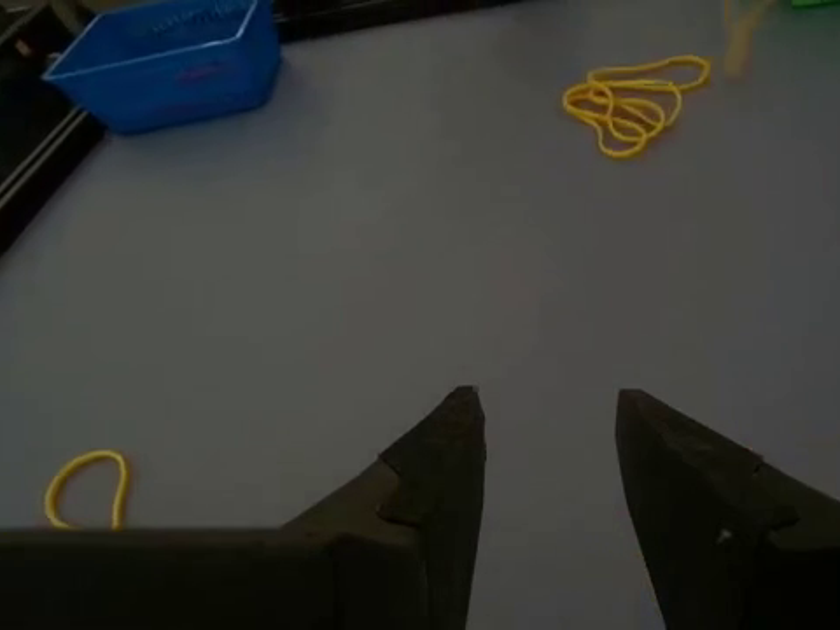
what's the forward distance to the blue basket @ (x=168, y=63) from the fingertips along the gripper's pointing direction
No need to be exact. 0.34 m
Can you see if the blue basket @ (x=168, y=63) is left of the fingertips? yes
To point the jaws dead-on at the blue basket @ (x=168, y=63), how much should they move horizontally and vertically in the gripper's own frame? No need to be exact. 0.25 m left, 0.09 m up
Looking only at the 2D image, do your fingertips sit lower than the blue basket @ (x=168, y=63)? yes
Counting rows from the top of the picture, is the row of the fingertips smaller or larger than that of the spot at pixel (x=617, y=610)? smaller
